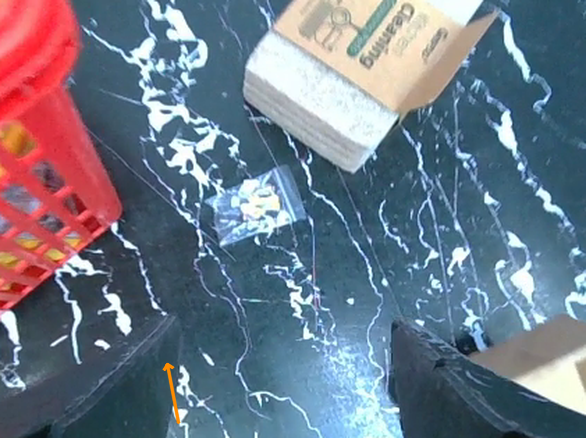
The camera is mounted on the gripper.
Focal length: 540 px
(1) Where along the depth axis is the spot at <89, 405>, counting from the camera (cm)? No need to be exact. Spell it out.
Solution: nine centimetres
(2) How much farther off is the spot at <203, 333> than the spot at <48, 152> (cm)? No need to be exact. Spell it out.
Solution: fifteen centimetres
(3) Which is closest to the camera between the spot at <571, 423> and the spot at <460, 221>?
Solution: the spot at <571, 423>
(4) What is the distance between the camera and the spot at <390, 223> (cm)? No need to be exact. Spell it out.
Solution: thirty-eight centimetres
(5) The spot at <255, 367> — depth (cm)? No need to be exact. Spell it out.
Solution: thirty-five centimetres
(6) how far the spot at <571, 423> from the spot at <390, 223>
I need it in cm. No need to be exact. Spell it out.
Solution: thirty-one centimetres
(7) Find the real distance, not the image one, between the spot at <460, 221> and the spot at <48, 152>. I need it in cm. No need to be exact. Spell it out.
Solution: twenty-seven centimetres
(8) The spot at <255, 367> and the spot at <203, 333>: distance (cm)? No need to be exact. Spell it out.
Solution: four centimetres
